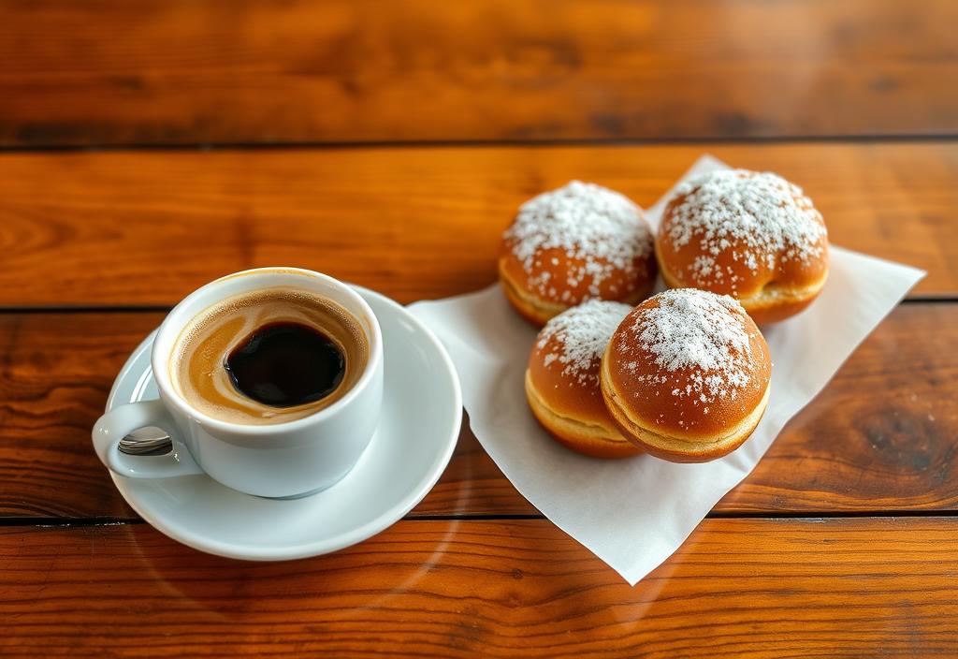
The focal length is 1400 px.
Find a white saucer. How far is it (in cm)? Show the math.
Location: (340, 505)
Opposite edges: (150, 522), (460, 404)
Apparent size = sqrt((460 - 150)^2 + (522 - 404)^2) = 332 px
Physical size: about 12.8 cm
Distance from the camera = focal length * physical size / apparent size = 1400 * 12.8 / 332 = 54.0 cm
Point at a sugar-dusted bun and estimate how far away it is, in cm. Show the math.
Location: (687, 374)
Opposite edges: (675, 461), (699, 290)
Apparent size = sqrt((699 - 675)^2 + (461 - 290)^2) = 173 px
Physical size: about 6.6 cm
Distance from the camera = focal length * physical size / apparent size = 1400 * 6.6 / 173 = 53.4 cm
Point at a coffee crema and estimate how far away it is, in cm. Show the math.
Location: (268, 358)
Opposite edges: (169, 371), (367, 342)
Apparent size = sqrt((367 - 169)^2 + (371 - 342)^2) = 200 px
Physical size: about 7.7 cm
Distance from the camera = focal length * physical size / apparent size = 1400 * 7.7 / 200 = 53.9 cm
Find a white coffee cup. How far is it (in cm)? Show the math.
Location: (239, 443)
Opposite edges: (95, 448), (381, 373)
Apparent size = sqrt((381 - 95)^2 + (448 - 373)^2) = 296 px
Physical size: about 10.9 cm
Distance from the camera = focal length * physical size / apparent size = 1400 * 10.9 / 296 = 51.6 cm
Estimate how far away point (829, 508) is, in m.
0.564
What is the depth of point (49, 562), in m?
0.534
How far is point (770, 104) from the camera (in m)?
0.757
